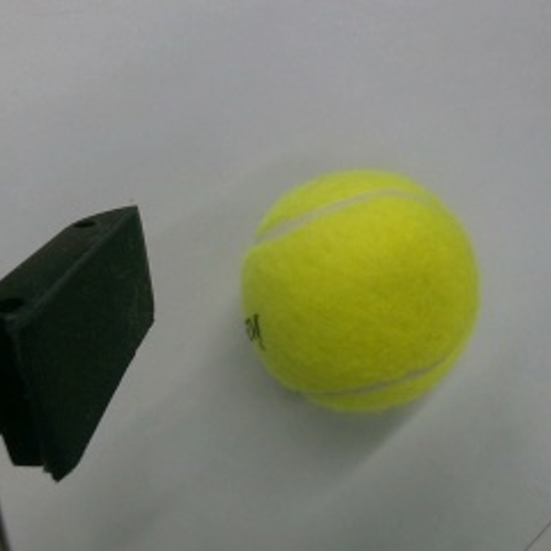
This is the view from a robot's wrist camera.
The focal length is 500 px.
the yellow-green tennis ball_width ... 5.9 cm
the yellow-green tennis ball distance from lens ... 11.0 cm
